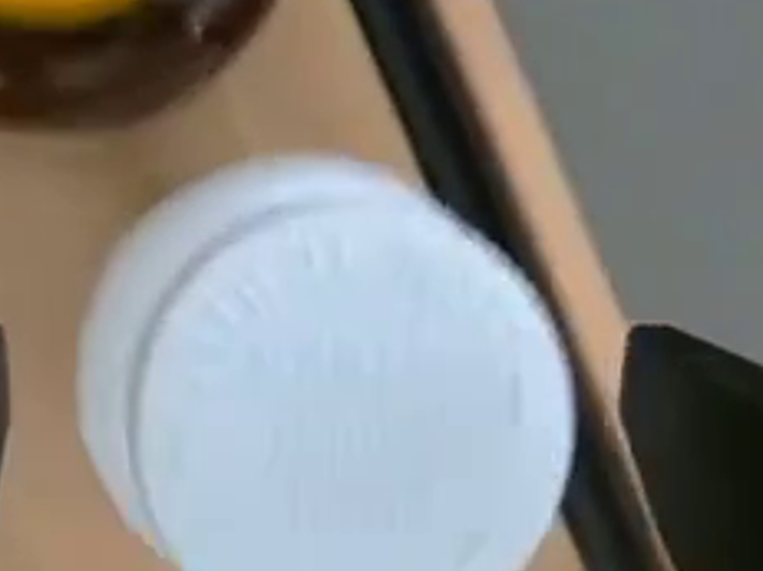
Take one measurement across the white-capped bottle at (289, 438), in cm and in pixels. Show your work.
Real size: about 5.1 cm
Edges: (170, 563), (481, 239)
Apparent size = sqrt((481 - 170)^2 + (563 - 239)^2) = 449 px
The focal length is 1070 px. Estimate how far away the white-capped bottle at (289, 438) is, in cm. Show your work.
Distance from the camera = focal length * real size / apparent size = 1070 * 5.1 / 449 = 12.2 cm
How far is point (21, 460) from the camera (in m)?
0.25
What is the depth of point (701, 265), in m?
1.15
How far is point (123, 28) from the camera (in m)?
0.14
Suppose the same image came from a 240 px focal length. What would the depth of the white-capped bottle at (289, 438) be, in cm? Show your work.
Distance from the camera = focal length * real size / apparent size = 240 * 5.1 / 449 = 2.7 cm
